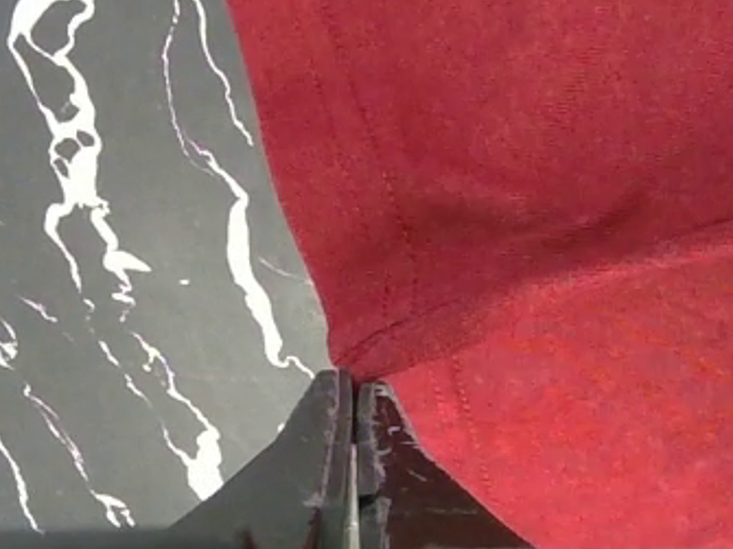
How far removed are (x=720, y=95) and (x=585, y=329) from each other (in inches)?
2.54

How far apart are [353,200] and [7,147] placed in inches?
4.05

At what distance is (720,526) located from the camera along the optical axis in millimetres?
225

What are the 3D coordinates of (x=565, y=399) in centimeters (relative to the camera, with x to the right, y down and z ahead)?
(5.2, 3.3, 22.3)

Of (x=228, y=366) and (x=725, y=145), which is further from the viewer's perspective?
(x=228, y=366)

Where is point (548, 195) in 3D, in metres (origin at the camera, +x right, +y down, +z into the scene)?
(0.044, -0.019, 0.206)

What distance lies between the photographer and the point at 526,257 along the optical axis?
20.7cm

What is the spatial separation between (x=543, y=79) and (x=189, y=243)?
0.105 meters

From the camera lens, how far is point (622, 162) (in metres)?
0.200

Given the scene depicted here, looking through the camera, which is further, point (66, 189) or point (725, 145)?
point (66, 189)

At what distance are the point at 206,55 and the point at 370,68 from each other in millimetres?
45

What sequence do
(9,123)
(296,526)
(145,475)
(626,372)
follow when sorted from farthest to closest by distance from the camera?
(145,475) > (9,123) > (626,372) > (296,526)

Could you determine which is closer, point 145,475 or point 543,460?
point 543,460

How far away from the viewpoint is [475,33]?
19.6 cm

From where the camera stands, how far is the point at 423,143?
0.681 feet

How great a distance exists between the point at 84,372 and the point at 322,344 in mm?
78

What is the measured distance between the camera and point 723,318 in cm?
20.8

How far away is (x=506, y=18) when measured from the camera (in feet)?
0.637

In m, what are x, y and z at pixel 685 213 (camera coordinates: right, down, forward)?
(0.075, -0.014, 0.199)

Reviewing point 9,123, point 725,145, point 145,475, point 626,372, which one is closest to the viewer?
point 725,145

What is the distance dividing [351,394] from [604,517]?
0.128 m

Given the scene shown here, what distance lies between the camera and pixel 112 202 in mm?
239

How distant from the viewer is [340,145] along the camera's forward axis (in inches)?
8.34
